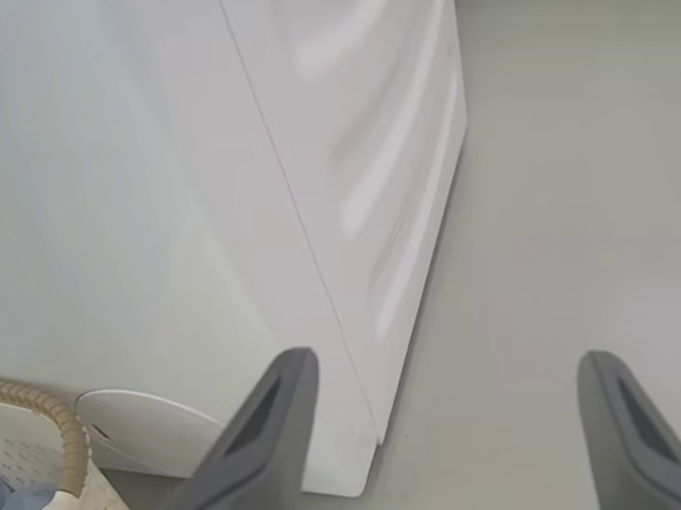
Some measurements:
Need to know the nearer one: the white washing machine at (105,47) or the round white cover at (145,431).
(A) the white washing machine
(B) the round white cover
A
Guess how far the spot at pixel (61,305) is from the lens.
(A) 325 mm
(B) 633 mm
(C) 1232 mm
A
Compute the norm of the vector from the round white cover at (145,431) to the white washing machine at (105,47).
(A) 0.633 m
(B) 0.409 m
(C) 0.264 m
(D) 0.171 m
C
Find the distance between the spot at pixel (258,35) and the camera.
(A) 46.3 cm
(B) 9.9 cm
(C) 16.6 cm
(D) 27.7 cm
D
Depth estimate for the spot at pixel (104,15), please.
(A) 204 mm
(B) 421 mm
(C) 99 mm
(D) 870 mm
A
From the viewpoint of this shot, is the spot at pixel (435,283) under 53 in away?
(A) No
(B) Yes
B
